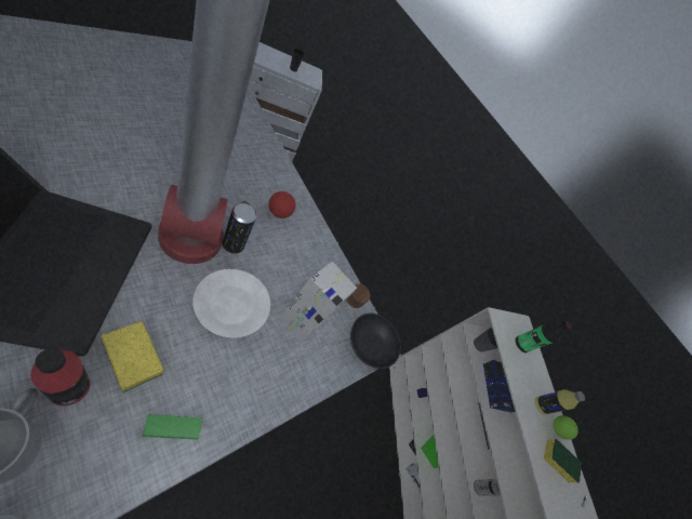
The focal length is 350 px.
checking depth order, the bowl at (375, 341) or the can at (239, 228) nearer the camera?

The can

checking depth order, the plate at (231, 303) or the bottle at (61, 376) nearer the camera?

The bottle

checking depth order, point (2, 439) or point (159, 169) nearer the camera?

Point (2, 439)

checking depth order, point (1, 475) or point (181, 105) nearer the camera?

Point (1, 475)

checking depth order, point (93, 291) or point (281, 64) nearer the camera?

Point (93, 291)

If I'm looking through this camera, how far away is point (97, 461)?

0.554 meters

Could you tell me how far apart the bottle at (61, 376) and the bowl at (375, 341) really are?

0.621 meters

